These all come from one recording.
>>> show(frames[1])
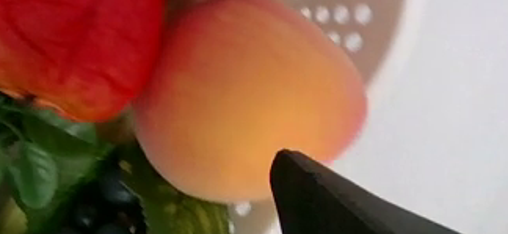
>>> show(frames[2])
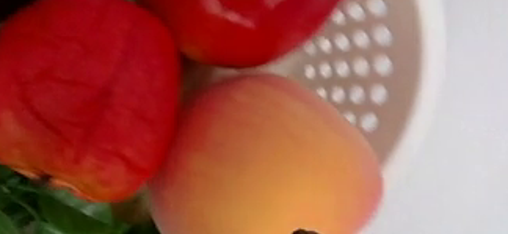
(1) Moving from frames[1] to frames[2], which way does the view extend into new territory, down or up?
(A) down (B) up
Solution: B
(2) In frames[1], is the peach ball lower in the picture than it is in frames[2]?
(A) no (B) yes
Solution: A
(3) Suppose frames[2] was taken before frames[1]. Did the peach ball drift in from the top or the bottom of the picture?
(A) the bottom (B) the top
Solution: A
